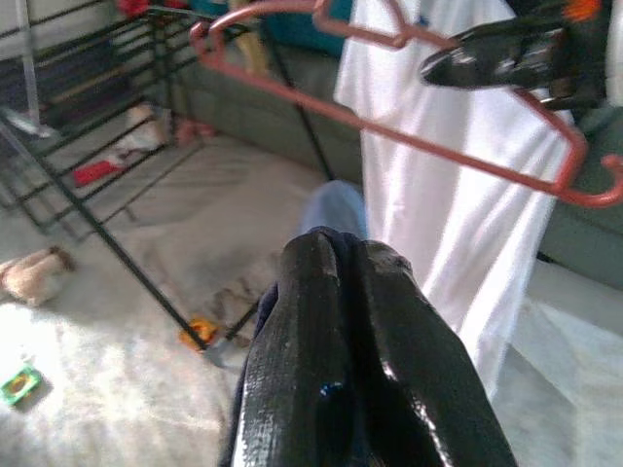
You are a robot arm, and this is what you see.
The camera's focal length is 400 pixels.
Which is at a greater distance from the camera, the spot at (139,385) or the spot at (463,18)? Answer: The spot at (139,385).
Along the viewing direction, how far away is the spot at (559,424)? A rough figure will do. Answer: 757 millimetres.
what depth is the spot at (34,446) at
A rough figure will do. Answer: 800 millimetres.
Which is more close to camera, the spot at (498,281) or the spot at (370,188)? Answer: The spot at (498,281).
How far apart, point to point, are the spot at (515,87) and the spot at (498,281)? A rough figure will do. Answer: 294 millimetres.
